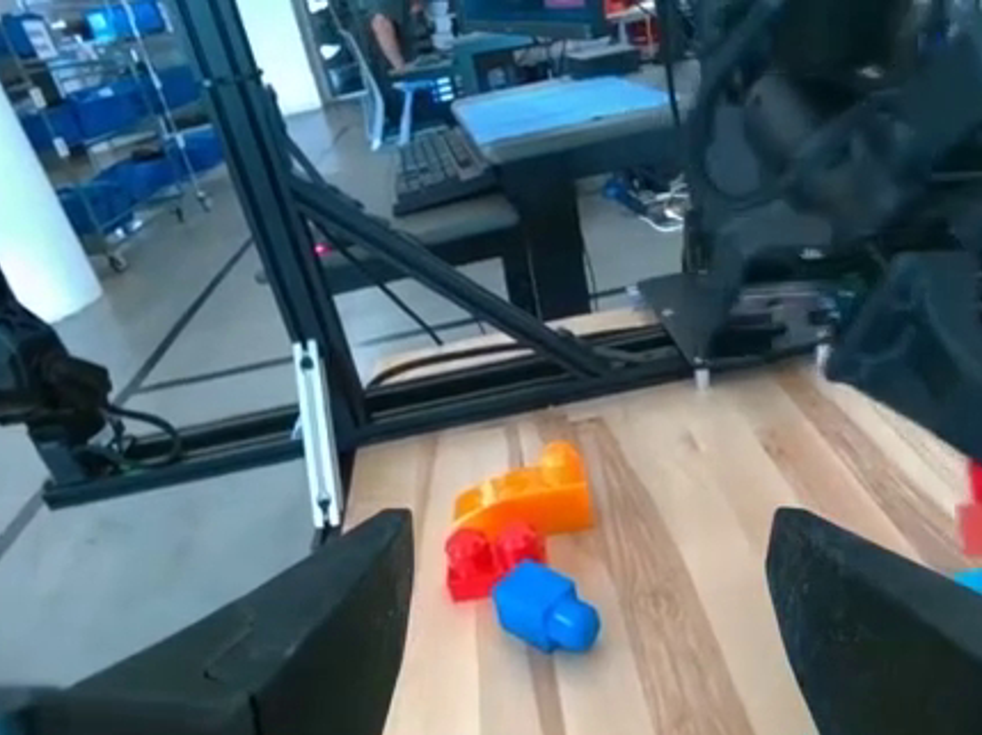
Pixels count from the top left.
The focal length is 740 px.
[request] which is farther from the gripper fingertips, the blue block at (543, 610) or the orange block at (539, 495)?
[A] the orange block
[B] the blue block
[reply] A
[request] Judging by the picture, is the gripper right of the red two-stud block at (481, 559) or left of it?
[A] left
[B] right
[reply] B
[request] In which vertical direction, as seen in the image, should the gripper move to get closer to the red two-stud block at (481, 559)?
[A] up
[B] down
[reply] B
